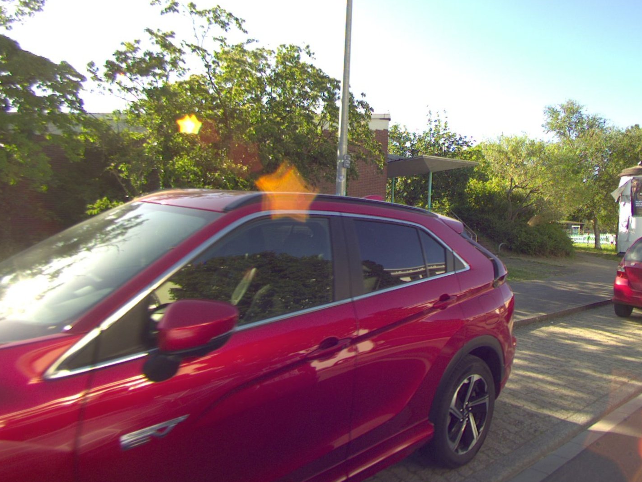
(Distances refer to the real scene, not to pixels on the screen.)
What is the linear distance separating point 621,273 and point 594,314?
83 cm

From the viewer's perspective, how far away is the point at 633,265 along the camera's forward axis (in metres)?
7.20

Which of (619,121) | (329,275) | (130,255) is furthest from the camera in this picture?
(619,121)

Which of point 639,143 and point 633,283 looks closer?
point 633,283

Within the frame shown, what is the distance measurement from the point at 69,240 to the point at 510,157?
18.8 metres

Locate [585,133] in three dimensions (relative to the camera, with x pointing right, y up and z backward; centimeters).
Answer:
(1570, 613, -2532)

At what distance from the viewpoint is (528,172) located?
56.9ft

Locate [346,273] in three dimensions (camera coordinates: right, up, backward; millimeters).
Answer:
(203, -242, -3498)

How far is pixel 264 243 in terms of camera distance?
6.47 ft

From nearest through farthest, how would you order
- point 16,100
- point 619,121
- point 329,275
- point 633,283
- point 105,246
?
point 105,246
point 329,275
point 633,283
point 16,100
point 619,121

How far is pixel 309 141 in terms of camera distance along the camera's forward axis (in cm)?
1394

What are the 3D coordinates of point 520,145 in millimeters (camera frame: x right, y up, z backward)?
(7969, 3679, -17291)

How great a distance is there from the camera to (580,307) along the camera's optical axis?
7787 millimetres

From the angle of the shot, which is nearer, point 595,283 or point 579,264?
point 595,283

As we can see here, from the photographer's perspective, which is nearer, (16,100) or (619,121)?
(16,100)

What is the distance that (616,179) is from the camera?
963 inches

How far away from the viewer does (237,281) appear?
3.11m

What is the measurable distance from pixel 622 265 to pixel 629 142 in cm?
2069

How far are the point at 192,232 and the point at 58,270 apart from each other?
1.62 ft

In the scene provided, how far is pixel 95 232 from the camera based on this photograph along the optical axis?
6.75ft

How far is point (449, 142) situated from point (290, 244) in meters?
32.8

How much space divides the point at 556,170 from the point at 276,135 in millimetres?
11793

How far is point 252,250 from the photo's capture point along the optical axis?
187cm
